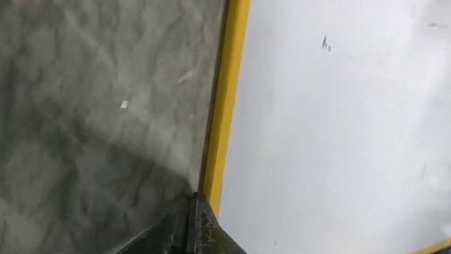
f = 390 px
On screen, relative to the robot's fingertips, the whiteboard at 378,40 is higher.
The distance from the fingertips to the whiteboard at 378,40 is 12 cm.
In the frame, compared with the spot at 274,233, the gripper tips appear higher.
